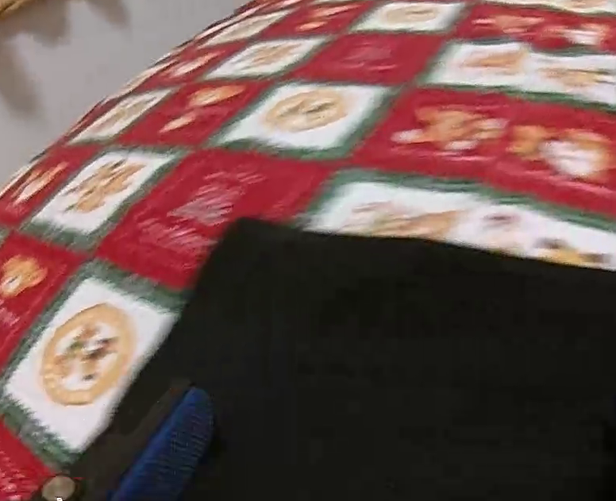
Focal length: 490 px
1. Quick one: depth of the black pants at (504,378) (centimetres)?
14.3
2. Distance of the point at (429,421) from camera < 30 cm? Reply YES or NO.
YES
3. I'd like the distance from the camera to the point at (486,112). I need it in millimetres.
260
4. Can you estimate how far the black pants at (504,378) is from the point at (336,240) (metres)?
0.082
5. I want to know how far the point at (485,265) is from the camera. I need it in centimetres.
16.4
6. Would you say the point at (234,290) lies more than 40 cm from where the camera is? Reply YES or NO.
NO
